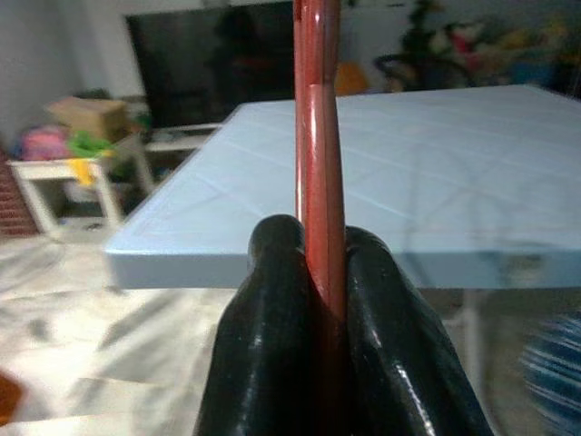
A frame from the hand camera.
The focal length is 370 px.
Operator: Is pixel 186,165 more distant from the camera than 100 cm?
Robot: no
